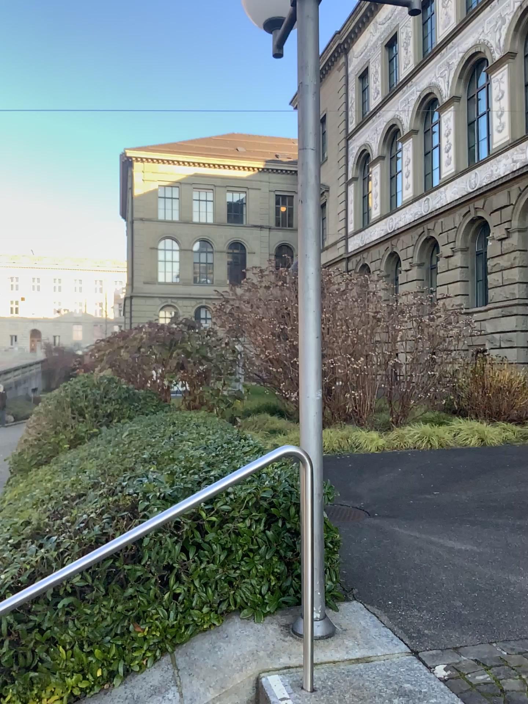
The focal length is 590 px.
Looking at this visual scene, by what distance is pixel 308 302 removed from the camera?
2.87 metres

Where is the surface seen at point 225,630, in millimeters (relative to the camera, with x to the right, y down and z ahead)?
(-186, 1421, 2934)

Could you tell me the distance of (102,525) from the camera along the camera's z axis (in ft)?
10.7

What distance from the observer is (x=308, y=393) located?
9.37ft

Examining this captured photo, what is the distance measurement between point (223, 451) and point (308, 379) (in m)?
1.40

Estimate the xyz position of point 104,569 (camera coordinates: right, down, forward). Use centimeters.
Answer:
(-80, 114, 299)

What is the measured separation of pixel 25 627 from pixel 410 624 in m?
1.91

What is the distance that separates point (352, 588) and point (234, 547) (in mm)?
792

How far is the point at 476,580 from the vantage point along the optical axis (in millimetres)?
3518

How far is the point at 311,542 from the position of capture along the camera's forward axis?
2.39 m

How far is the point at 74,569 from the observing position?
2289 millimetres

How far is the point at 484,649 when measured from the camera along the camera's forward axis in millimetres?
2654

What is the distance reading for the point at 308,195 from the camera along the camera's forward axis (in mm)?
2797

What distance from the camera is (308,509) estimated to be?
93.6 inches

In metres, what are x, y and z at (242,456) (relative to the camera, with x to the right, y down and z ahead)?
(-0.14, 0.76, 3.97)

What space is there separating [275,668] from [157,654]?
0.74m

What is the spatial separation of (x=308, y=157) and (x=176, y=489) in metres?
2.06
